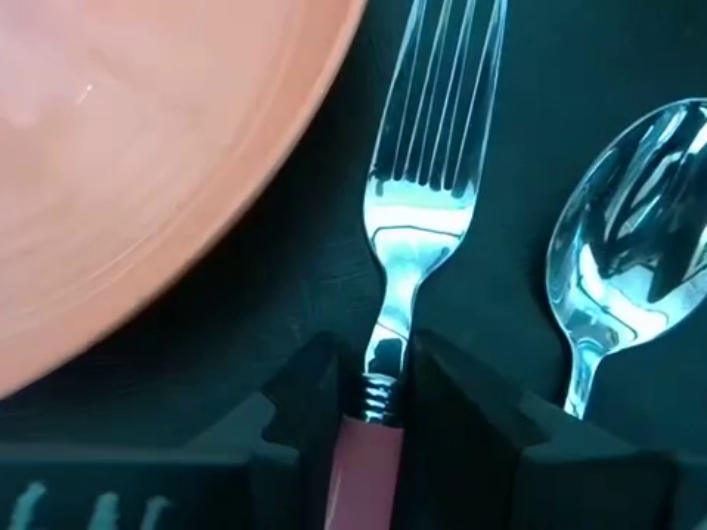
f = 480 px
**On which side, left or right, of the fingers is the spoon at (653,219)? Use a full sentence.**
Measured against the claw, the spoon at (653,219) lies right.

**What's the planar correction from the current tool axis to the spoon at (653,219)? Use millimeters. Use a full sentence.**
The alignment correction needed for the spoon at (653,219) in the gripper's own frame is 62 mm right and 29 mm up.

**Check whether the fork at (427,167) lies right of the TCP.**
Yep

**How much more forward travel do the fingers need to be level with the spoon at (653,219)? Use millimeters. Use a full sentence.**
Depth-wise, along the approach, the spoon at (653,219) lies in front of the fingers by 5 mm.

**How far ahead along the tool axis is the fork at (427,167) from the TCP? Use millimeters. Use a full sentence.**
Looking down the gripper's axis, the fingertips are behind the fork at (427,167) by 19 mm.

